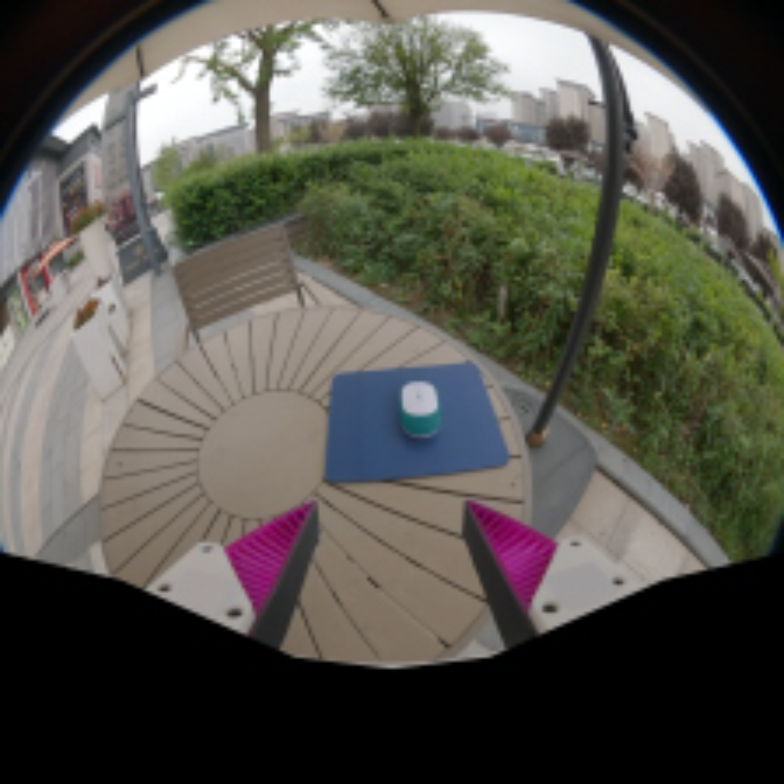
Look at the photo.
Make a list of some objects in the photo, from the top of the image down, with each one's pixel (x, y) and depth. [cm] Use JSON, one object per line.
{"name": "brown slatted chair", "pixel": [236, 274], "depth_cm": 97.2}
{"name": "teal and white mouse", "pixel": [418, 400], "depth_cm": 44.0}
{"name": "blue mouse pad", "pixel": [365, 442], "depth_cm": 43.4}

